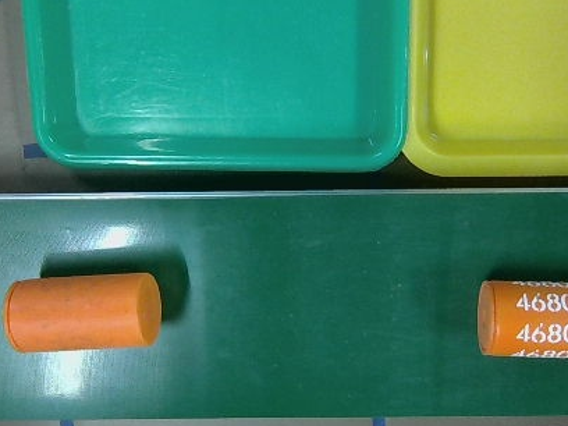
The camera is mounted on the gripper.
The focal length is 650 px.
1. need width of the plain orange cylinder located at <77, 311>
Best guess: 4.4 cm.
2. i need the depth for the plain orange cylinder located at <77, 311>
The depth is 38.7 cm.
